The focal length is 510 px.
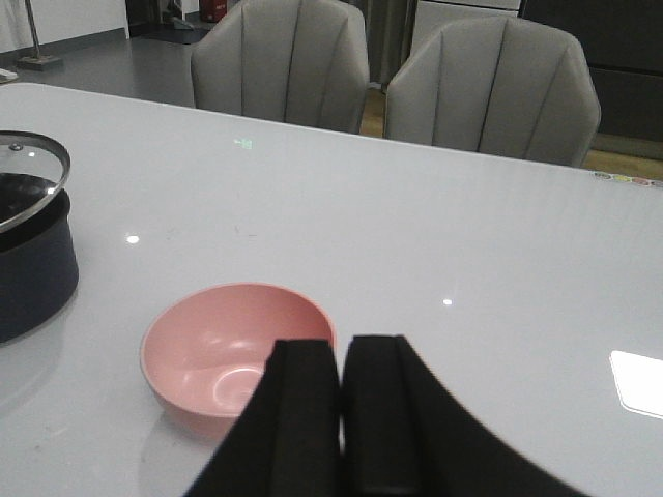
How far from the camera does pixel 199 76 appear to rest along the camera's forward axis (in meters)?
1.374

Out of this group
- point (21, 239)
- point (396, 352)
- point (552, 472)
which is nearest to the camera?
point (396, 352)

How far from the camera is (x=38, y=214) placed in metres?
0.464

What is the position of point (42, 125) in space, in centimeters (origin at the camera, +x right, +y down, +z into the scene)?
(-46.9, -18.3, 84.9)

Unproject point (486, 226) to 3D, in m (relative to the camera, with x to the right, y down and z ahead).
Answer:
(0.207, -0.014, 0.665)

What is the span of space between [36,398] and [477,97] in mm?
1186

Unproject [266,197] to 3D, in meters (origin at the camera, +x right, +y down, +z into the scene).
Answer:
(-0.082, -0.054, 0.690)

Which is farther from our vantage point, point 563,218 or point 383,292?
point 563,218

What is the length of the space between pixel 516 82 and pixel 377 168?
2.130ft

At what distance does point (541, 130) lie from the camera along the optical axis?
4.028 feet

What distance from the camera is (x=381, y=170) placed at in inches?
31.40

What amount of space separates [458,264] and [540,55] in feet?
2.826

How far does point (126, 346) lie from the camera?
1.427ft

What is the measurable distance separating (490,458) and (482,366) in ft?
1.316

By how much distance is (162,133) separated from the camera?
0.864 metres

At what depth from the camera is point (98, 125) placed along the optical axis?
34.31 inches

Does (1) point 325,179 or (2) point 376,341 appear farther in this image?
(1) point 325,179

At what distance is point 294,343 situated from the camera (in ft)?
0.357

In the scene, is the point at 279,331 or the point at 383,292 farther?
the point at 383,292

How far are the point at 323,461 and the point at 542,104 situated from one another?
130.3 centimetres

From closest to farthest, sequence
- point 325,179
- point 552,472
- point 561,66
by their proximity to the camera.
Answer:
point 552,472
point 325,179
point 561,66

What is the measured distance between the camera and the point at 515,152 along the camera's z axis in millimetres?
1281

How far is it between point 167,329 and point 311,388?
1.029 feet
